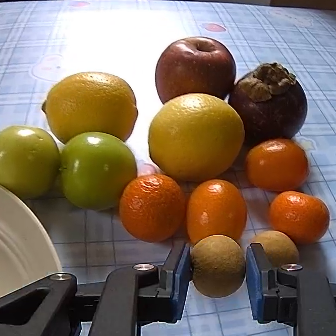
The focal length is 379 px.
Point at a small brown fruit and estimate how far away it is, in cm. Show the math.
Pixel: (217, 266)
Opposite edges: (216, 234), (220, 297)
Apparent span = sqrt((220 - 216)**2 + (297 - 234)**2) = 63 px
True span ~ 2.5 cm
Distance = focal length * true span / apparent span = 379 * 2.5 / 63 = 15.0 cm
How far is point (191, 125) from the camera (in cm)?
22.2
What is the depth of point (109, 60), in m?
0.345
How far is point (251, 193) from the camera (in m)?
0.253
